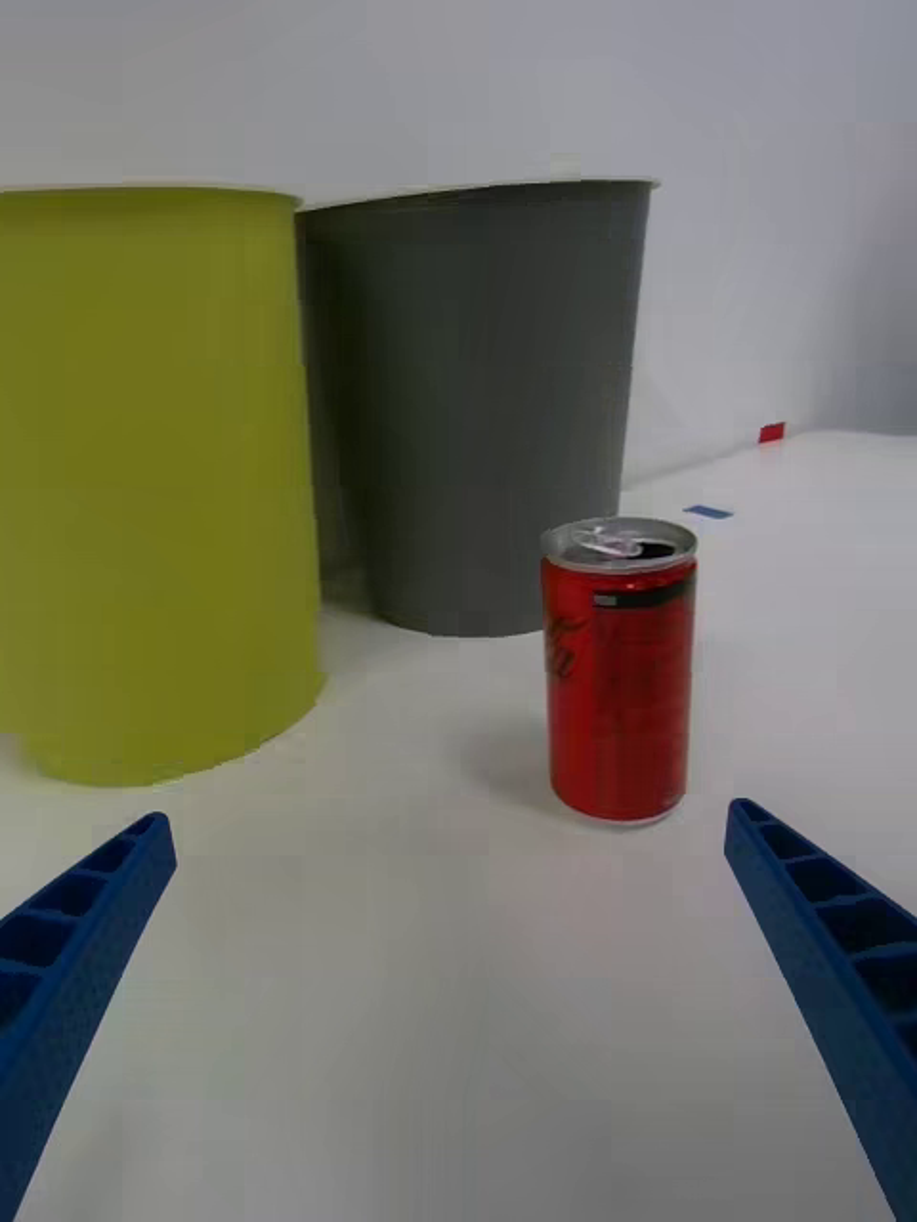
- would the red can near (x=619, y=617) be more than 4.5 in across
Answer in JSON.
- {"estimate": false}
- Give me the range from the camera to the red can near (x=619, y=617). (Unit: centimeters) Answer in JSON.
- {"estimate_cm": 24.1}
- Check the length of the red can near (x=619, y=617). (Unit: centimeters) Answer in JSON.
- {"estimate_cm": 11.0}
